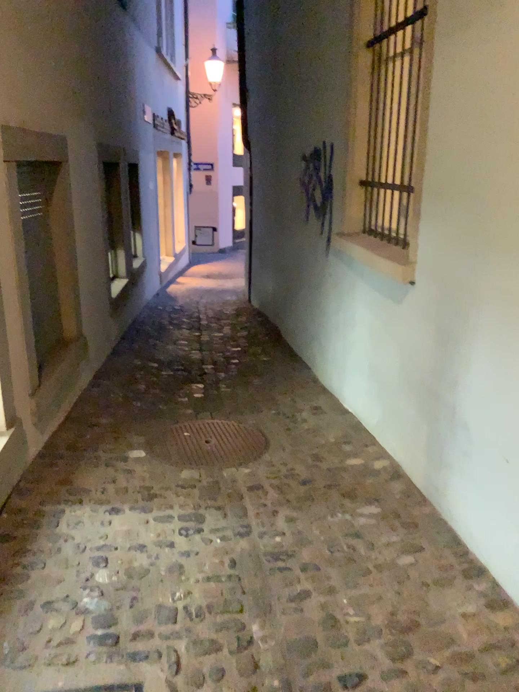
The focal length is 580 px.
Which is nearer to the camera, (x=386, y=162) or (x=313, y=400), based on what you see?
(x=386, y=162)

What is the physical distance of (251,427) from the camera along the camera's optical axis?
140 inches

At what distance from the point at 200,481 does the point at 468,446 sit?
51.1 inches

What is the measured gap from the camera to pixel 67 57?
3.69m

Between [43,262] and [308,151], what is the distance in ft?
7.50

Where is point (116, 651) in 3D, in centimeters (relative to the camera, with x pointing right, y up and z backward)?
(-43, -95, -175)

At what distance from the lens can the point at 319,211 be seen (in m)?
4.45

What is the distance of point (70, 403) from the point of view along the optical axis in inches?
142

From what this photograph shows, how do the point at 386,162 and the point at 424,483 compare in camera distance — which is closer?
the point at 424,483

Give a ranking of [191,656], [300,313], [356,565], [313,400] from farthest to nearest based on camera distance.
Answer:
[300,313] → [313,400] → [356,565] → [191,656]

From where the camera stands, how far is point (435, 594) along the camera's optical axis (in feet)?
6.51

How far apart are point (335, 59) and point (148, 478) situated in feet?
9.89

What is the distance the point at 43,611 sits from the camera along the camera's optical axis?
1906 millimetres

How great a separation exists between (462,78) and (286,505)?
190 centimetres

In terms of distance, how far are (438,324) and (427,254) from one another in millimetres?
323

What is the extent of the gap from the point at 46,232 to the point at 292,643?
260 cm

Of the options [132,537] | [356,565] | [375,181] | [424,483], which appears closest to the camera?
[356,565]

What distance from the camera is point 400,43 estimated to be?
3102 mm

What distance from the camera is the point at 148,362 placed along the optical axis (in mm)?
4844

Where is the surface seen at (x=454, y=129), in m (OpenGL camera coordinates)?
(0.76, 0.81, -2.23)

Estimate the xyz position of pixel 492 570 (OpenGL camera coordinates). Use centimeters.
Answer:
(83, -83, -205)

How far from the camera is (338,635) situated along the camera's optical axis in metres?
1.83

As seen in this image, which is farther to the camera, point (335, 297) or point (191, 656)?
point (335, 297)
